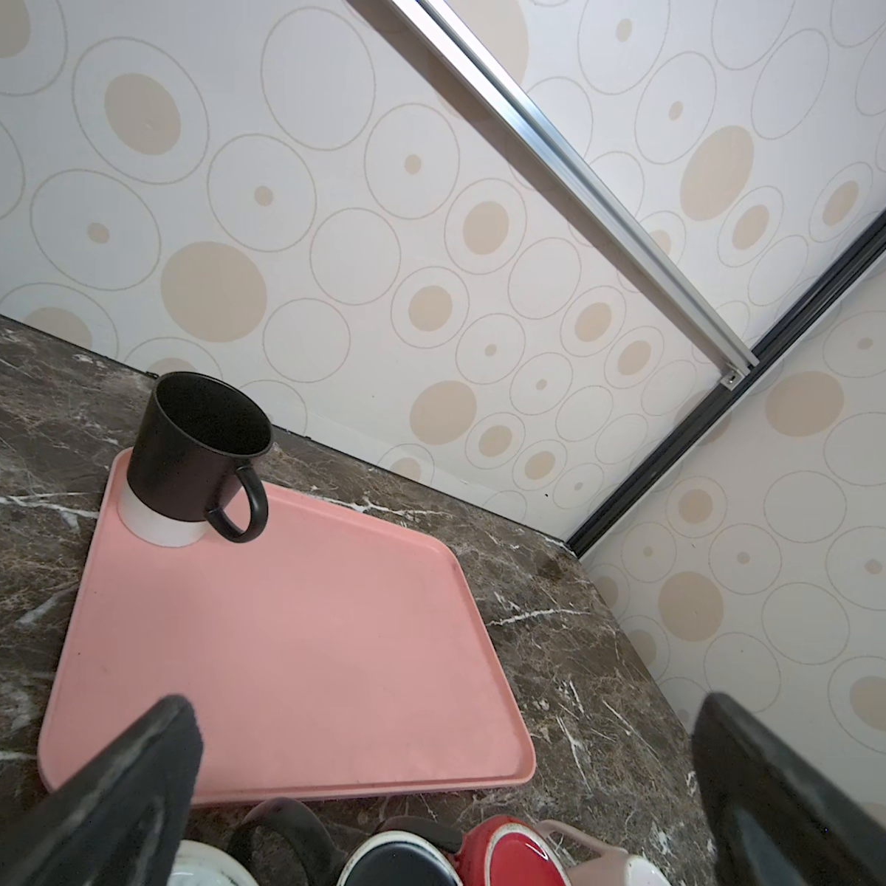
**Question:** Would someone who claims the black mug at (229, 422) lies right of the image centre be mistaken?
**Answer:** yes

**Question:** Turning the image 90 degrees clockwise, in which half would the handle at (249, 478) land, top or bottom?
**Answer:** top

